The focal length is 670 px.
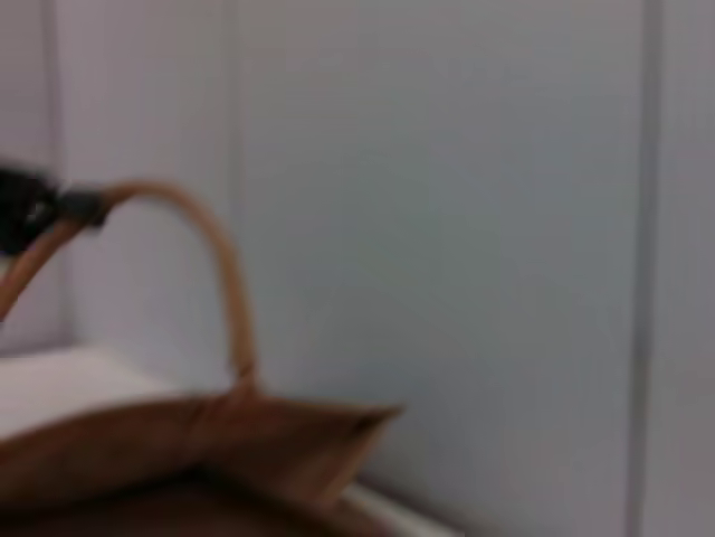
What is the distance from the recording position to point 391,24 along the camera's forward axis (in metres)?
0.516

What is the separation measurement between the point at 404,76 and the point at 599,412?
0.914 ft

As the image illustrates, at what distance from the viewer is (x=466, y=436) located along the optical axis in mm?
518

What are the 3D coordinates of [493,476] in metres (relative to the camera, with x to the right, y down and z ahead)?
(0.094, 0.151, 0.499)

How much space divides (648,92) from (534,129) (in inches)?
2.93

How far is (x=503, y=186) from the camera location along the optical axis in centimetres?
45.6

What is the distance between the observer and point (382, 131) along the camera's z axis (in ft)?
1.767

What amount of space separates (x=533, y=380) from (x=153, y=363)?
56.2 cm

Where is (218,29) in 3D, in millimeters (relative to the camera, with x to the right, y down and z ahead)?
(-147, -241, 684)

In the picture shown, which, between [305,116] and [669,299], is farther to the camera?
[305,116]

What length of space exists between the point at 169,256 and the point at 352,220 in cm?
33.3

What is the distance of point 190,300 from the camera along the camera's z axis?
79.5 cm

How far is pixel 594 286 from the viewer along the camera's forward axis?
416 mm

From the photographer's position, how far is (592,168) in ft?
1.339

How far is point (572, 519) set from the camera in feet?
1.479

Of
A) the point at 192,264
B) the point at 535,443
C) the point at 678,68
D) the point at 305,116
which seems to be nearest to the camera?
the point at 678,68

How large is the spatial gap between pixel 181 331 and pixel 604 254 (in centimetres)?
55.1

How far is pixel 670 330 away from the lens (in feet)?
1.266

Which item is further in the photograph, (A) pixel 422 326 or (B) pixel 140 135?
(B) pixel 140 135

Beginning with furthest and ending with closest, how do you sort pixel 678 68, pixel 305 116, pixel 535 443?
pixel 305 116 > pixel 535 443 > pixel 678 68

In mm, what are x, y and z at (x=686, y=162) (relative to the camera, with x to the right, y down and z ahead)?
(173, -58, 368)

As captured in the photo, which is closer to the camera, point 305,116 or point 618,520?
point 618,520

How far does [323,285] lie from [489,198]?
205mm
